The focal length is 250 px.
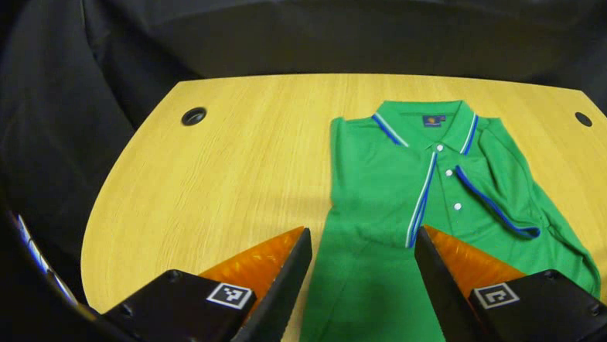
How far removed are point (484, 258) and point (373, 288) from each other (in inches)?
6.12

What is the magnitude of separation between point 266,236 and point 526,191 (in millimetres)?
331

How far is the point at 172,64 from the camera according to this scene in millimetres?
471

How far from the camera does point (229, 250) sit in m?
0.280

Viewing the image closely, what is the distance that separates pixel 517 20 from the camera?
237mm

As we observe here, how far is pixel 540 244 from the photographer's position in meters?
0.182

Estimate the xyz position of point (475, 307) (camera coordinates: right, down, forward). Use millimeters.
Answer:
(54, 60, 60)

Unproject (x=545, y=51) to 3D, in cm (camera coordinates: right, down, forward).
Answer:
(47.4, -26.2, 25.6)

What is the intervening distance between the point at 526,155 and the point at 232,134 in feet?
1.604

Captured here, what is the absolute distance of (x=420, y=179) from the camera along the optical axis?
0.295 m

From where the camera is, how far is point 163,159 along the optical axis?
0.396 m

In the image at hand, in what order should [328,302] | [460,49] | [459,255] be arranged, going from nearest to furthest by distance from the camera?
[459,255]
[328,302]
[460,49]

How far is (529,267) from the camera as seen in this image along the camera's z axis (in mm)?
171

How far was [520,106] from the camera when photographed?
32.6cm

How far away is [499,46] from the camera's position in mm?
301

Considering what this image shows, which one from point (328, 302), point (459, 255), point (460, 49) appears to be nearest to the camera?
point (459, 255)

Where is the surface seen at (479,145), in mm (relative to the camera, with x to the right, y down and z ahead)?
(260, -36, 301)

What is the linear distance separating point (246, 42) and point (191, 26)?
0.433 ft

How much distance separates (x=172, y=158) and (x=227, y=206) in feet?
0.544

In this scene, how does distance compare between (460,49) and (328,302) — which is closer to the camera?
(328,302)

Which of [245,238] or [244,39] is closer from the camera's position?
[245,238]

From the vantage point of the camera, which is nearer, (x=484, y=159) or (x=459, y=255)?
(x=459, y=255)

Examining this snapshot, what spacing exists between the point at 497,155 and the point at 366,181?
0.197 meters
